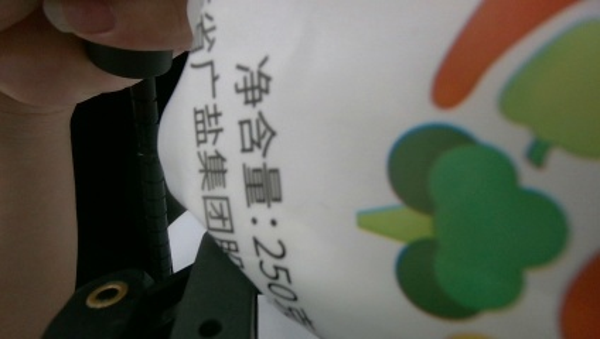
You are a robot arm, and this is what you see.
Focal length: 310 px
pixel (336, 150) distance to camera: 2.2 in.
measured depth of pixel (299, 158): 2.4 in.
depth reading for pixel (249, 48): 2.5 in.
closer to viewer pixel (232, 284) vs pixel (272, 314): Pixel (232, 284).
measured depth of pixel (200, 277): 3.0 in.
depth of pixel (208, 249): 3.4 in.
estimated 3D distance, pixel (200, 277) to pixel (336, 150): 1.9 in.
